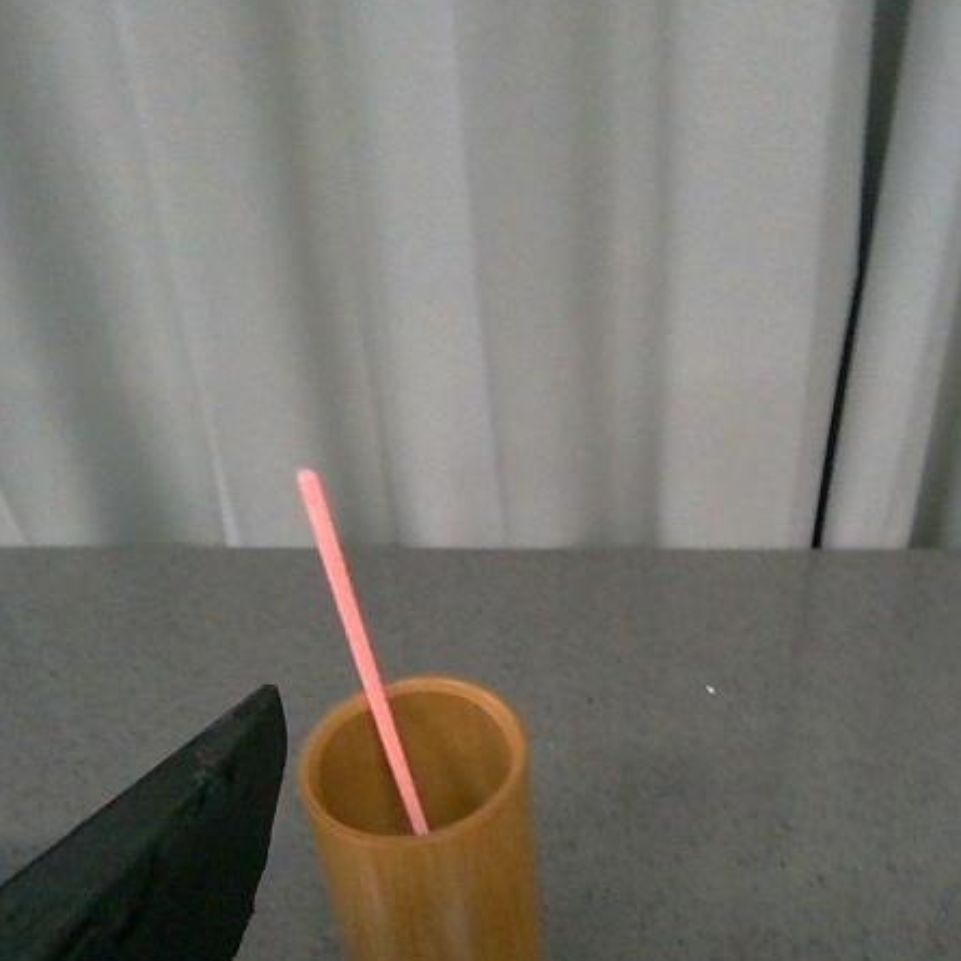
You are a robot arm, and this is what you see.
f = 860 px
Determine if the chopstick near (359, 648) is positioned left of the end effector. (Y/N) Y
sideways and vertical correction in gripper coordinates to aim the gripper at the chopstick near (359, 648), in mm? left 77 mm and down 125 mm
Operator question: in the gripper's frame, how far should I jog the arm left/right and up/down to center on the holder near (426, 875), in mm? left 47 mm and down 155 mm
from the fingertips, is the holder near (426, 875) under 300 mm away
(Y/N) Y
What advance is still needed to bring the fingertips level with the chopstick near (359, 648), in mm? 167 mm
